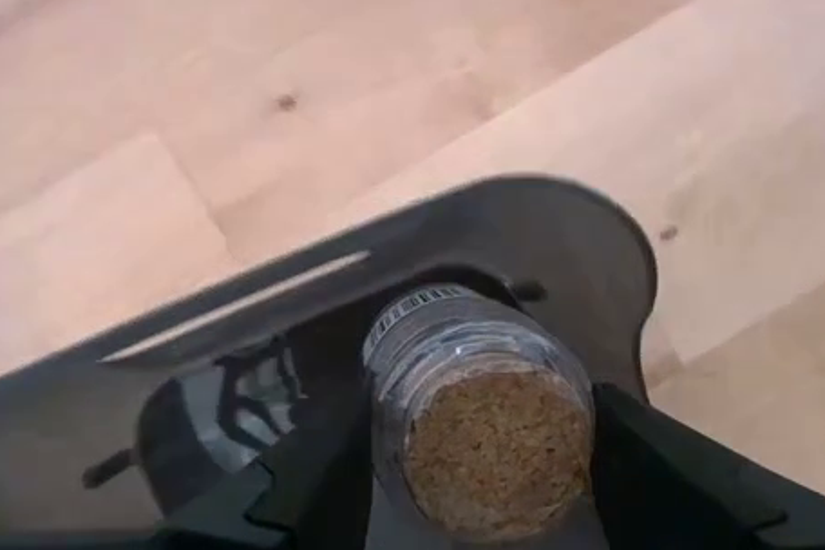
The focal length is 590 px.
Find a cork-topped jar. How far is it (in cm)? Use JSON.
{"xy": [483, 426], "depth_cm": 9.0}
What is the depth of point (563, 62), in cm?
17.1
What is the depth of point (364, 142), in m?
0.17
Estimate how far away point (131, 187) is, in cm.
16.7
